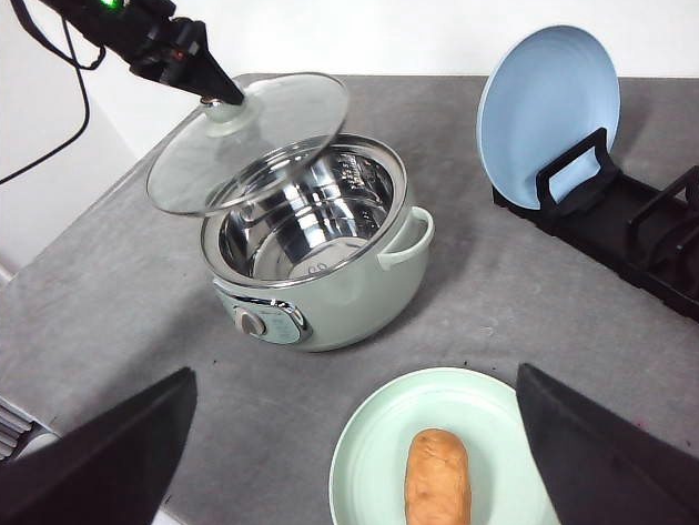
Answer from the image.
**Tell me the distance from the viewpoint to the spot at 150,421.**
approx. 101 millimetres

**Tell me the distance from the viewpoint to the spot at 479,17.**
approx. 787 millimetres

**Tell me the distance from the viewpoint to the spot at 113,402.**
approx. 620 millimetres

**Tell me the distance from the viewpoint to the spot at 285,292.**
approx. 480 millimetres

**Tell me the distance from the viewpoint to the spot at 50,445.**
approx. 87 millimetres

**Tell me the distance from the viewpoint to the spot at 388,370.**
approx. 537 millimetres

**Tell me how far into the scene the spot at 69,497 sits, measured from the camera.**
approx. 77 millimetres

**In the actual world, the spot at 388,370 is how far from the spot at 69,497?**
approx. 474 millimetres

